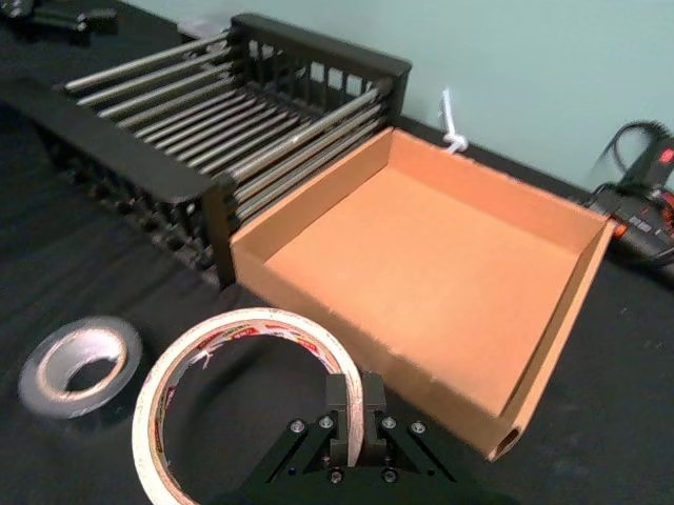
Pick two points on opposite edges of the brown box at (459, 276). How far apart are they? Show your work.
Real size ≈ 20.2 cm
Edges: (318, 176), (561, 349)
Apparent size = √((561 − 318)² + (349 − 176)²) = 298 px
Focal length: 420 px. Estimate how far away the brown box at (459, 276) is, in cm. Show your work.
Depth = focal length × real size / apparent size = 420 × 20.2 / 298 = 28.5 cm
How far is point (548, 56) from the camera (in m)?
0.37
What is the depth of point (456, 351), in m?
0.26
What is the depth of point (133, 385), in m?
0.22
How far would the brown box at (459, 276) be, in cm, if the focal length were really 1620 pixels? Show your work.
Depth = focal length × real size / apparent size = 1620 × 20.2 / 298 = 109.8 cm
